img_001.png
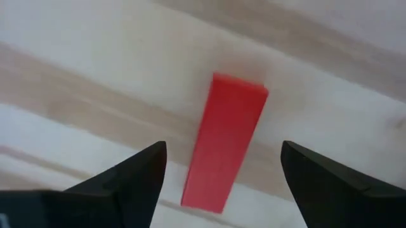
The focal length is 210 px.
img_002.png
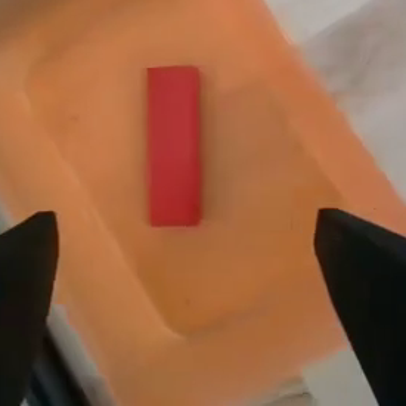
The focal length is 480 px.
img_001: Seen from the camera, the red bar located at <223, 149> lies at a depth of 0.12 metres.
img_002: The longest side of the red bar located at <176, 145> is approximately 0.08 metres.
